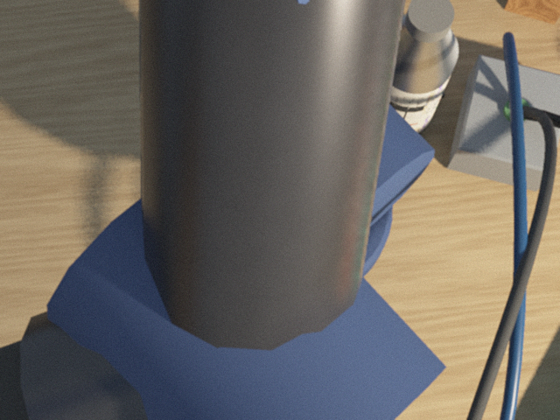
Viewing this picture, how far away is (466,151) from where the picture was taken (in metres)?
0.685

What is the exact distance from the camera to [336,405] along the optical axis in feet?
0.913

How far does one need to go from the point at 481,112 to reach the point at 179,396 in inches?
18.31

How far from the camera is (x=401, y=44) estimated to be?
61.0cm

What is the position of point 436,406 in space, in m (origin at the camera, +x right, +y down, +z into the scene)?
(0.115, 0.145, 0.673)

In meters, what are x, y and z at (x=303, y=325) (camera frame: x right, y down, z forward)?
(0.007, 0.036, 0.283)

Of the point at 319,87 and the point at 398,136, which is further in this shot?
the point at 398,136

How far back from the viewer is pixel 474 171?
71.6 centimetres

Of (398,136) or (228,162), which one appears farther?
(398,136)

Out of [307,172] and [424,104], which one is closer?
[307,172]

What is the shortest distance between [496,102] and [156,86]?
48.9cm

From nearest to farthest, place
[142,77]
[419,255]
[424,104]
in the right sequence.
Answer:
[142,77], [424,104], [419,255]

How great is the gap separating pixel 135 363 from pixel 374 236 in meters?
0.399

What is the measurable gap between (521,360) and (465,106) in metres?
0.271

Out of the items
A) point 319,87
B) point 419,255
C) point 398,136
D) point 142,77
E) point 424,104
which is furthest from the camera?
point 419,255

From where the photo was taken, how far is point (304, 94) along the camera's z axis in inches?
9.27

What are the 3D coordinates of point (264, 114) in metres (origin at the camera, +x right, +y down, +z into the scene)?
(-0.004, -0.025, 0.238)

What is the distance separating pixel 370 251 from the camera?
0.671m

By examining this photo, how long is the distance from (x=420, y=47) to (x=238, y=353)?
37.0 centimetres

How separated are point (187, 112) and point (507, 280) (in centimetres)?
50.6

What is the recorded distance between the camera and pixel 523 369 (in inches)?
26.85

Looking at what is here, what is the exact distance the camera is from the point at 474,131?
68.8 centimetres

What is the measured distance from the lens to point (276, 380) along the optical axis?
11.03 inches
